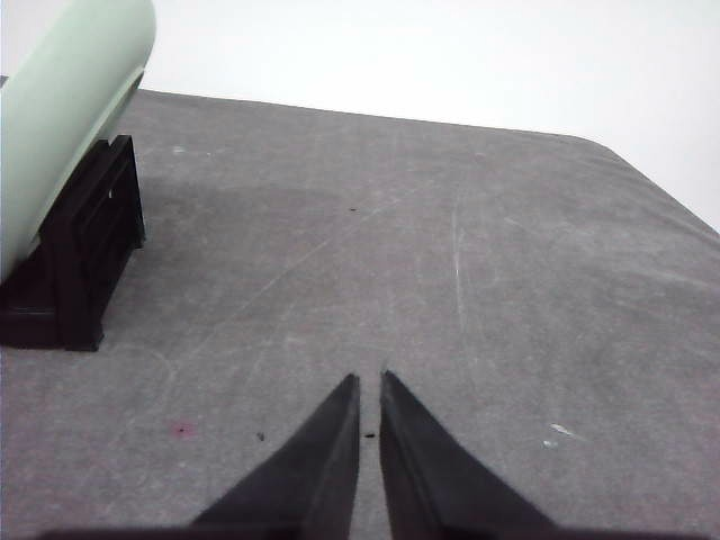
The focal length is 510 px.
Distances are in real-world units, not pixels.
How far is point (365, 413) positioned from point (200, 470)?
8.2 centimetres

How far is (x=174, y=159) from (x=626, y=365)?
419 millimetres

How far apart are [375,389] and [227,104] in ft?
1.637

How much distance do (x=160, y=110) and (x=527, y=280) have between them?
0.460 meters

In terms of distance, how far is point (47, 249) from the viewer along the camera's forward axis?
0.238 m

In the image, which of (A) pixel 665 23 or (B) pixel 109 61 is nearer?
(B) pixel 109 61

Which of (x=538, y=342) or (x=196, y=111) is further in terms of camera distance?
(x=196, y=111)

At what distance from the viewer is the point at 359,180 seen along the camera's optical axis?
0.510 meters

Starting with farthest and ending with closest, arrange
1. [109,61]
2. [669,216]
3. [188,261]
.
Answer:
[669,216], [188,261], [109,61]

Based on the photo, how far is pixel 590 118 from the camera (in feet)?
2.298

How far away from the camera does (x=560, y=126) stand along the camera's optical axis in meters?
0.706

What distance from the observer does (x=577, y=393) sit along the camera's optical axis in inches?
11.64

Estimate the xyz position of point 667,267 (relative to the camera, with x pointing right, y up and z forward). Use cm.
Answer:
(25.7, 0.1, 44.2)

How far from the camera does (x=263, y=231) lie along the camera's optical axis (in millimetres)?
401

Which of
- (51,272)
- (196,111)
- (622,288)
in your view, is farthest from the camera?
(196,111)

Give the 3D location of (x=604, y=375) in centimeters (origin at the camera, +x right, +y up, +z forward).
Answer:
(14.3, -6.5, 31.2)

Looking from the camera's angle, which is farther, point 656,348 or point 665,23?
point 665,23

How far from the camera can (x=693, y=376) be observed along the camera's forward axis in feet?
1.060

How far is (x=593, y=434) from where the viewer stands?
0.891 feet

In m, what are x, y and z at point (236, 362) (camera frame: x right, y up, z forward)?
(-0.073, -0.052, 0.280)

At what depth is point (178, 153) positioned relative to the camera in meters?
0.502

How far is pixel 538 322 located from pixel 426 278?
8.3cm

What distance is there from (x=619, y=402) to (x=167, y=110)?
55.3 centimetres
